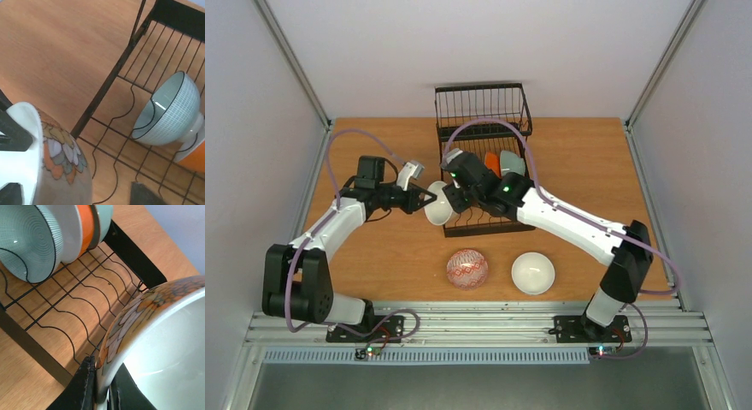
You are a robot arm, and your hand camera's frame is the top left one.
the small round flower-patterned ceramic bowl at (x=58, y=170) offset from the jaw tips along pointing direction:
0.4in.
